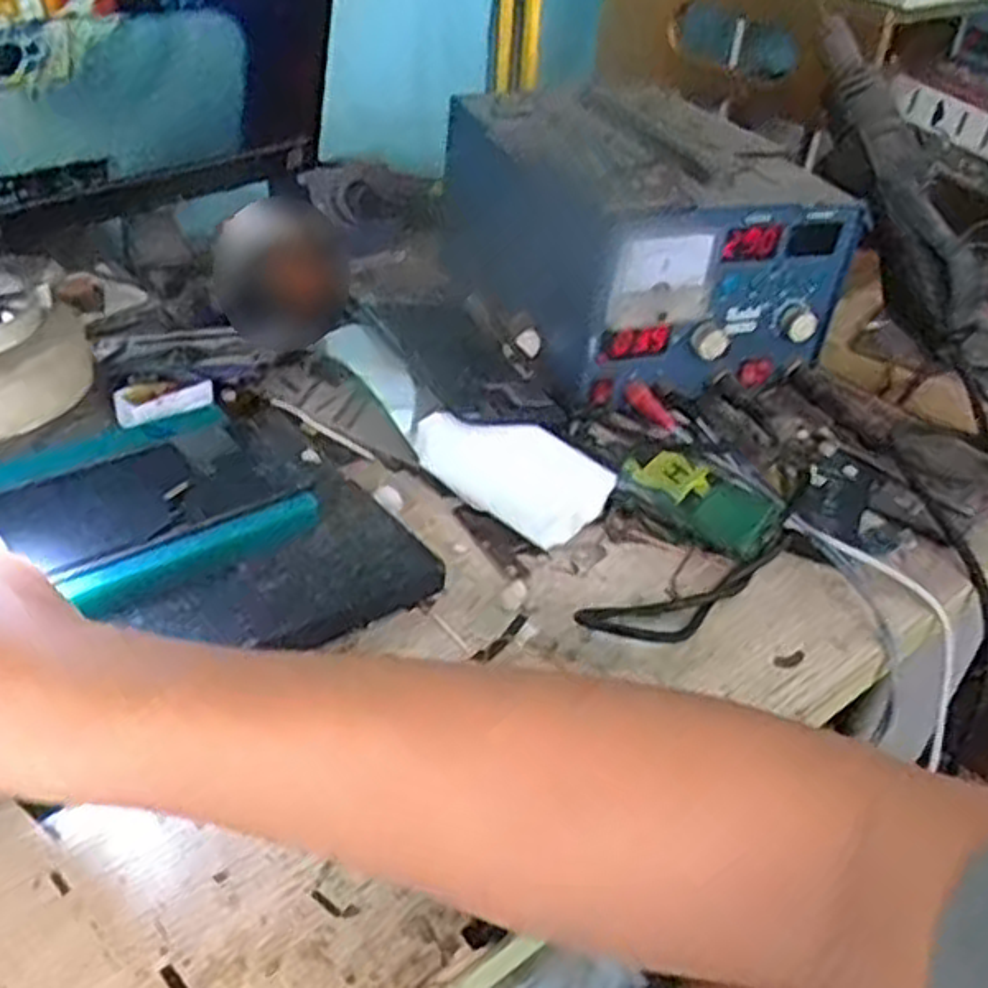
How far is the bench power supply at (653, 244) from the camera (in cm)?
69.4
